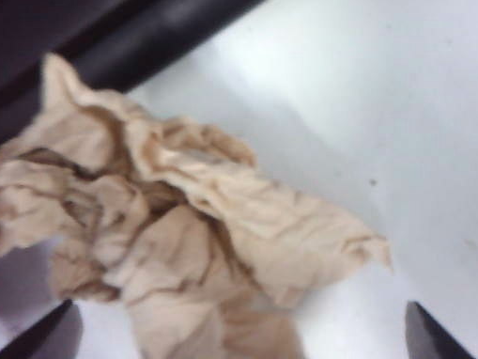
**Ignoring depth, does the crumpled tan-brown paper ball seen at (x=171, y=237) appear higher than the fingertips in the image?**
Yes

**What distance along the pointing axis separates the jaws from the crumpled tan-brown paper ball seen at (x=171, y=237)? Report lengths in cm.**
1.4 centimetres

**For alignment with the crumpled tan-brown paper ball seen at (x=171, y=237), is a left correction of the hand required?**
Yes

